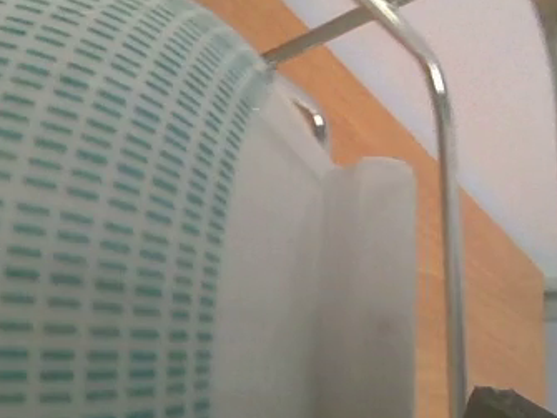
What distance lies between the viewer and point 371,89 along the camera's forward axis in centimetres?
31.1

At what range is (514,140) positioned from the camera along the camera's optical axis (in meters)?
0.354

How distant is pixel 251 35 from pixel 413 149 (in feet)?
0.468

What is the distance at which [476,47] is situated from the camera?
0.922ft

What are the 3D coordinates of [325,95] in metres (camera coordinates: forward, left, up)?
(0.275, -0.019, 0.047)

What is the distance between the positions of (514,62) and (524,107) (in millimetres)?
40

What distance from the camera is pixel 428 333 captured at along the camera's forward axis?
332 mm

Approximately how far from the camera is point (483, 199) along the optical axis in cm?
42.7

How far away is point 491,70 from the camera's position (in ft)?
0.973

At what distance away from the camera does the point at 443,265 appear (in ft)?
1.164

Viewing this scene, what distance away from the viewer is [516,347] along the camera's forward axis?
1.491ft

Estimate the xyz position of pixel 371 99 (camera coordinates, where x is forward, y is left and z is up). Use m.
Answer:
(0.311, -0.042, 0.051)

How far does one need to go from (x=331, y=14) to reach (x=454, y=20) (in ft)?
0.156

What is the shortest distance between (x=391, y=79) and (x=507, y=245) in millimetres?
203

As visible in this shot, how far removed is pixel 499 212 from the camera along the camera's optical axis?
1.459ft

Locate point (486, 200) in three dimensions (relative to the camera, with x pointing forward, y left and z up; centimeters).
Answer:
(42.9, -12.7, 0.6)
